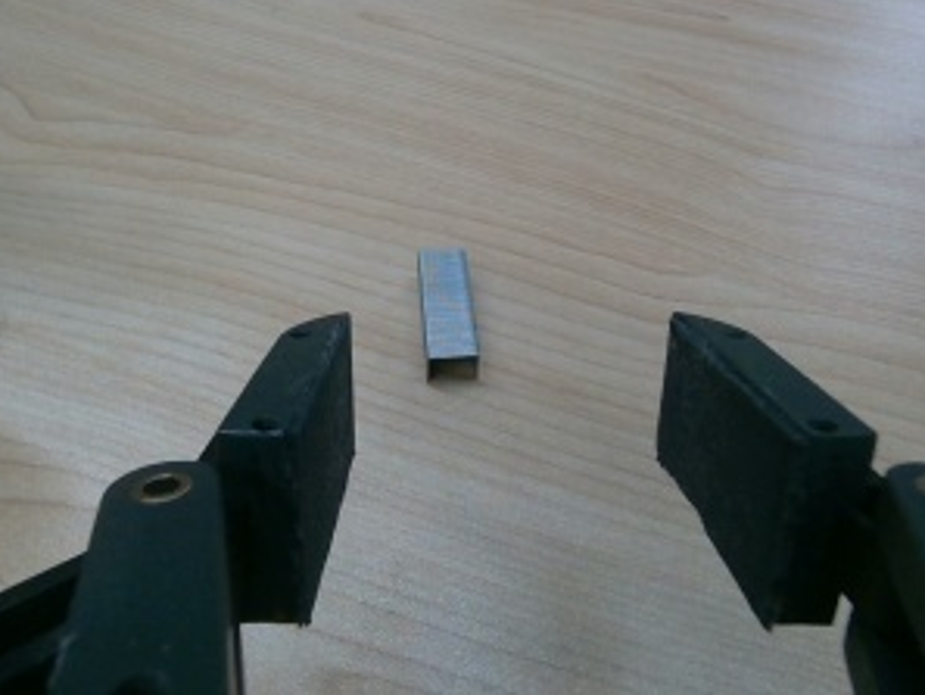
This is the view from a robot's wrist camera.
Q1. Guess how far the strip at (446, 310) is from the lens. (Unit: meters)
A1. roughly 0.169 m

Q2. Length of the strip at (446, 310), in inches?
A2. roughly 1.4 in

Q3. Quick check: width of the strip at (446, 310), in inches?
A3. roughly 0.5 in

